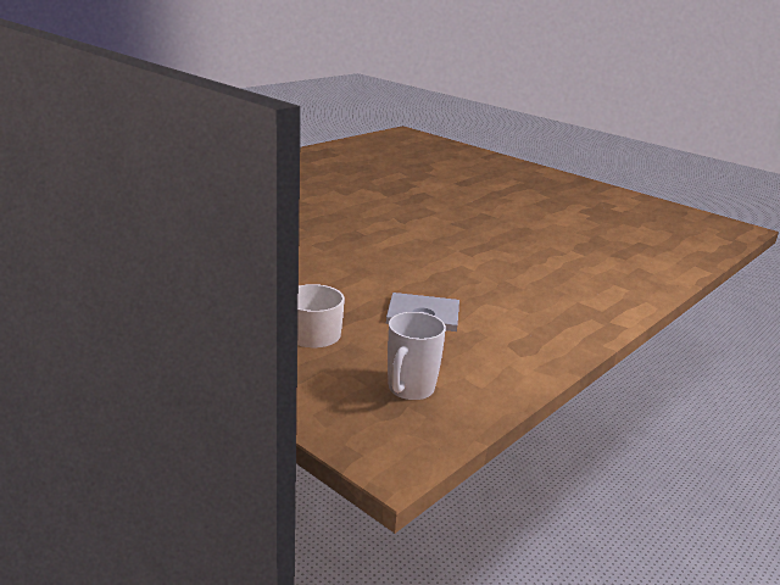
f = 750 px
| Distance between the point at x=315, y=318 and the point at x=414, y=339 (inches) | 7 inches |
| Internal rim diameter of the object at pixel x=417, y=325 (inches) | 3 inches |
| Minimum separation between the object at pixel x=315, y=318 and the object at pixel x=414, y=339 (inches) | 4 inches |
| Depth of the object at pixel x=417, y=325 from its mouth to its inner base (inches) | 4 inches |
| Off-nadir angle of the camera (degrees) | 64 deg |
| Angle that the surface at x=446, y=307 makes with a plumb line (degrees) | 90 deg |
